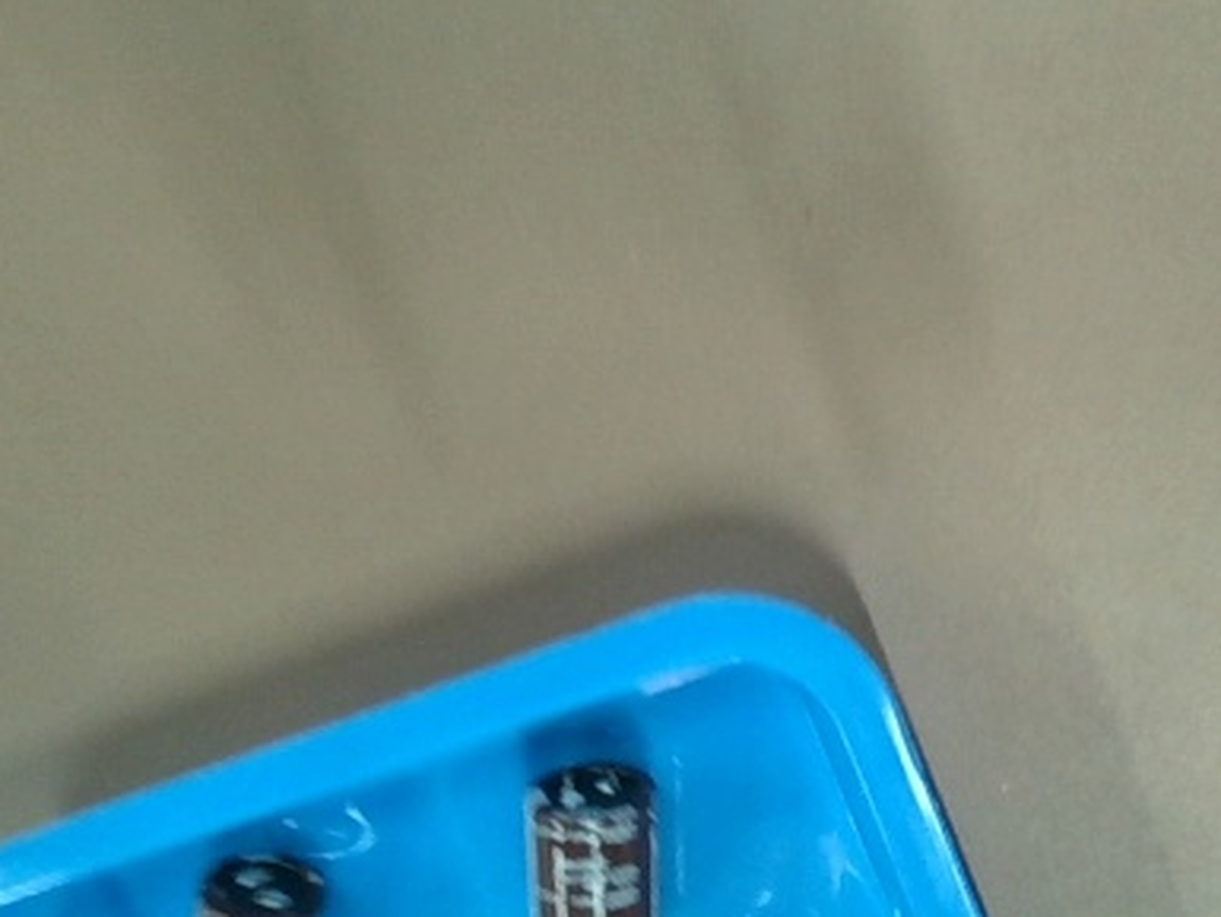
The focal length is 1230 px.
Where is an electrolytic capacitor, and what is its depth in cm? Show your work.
Position in the image: (594, 810)
Opposite edges: (535, 878), (656, 876)
Size in pixels = sqrt((656 - 535)^2 + (878 - 876)^2) = 121 px
Actual size ≈ 2.7 cm
Depth = focal length * actual size / size in pixels = 1230 * 2.7 / 121 = 27.4 cm
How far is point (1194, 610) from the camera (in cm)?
27.8
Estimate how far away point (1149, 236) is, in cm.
25.9
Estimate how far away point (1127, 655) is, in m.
0.28
